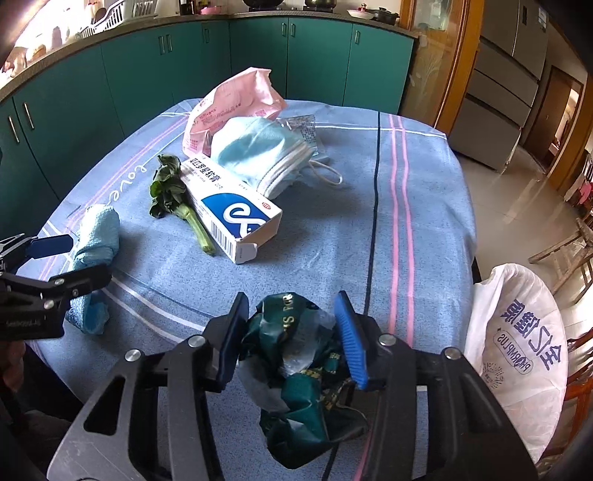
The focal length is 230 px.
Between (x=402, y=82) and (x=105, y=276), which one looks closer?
(x=105, y=276)

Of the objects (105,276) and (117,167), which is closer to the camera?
(105,276)

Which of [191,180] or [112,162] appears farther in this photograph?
[112,162]

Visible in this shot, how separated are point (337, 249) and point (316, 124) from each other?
22.4 cm

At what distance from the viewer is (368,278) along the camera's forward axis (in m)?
0.162

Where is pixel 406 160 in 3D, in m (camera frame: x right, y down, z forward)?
(0.140, -0.099, 0.245)

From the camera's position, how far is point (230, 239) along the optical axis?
154mm

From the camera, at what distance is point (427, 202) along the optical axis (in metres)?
0.216

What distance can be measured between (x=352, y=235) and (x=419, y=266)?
0.063m

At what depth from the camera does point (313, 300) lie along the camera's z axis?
0.490ft

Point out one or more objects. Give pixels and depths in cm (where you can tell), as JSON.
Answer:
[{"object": "white plastic bag", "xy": [519, 352]}, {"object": "crumpled dark green wrapper", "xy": [300, 366], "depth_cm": 8.3}, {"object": "clear wrapper", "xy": [304, 128]}, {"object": "blue striped cloth", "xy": [371, 222], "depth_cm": 19.6}]

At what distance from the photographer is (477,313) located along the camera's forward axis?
5.45 inches

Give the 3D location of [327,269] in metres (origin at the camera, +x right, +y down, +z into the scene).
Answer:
(0.025, 0.022, 0.165)

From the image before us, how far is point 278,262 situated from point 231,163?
0.289 ft

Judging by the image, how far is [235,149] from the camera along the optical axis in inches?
6.48

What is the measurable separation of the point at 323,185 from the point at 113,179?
0.908 ft

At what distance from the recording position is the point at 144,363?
6.0 cm

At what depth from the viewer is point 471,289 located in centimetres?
14.9
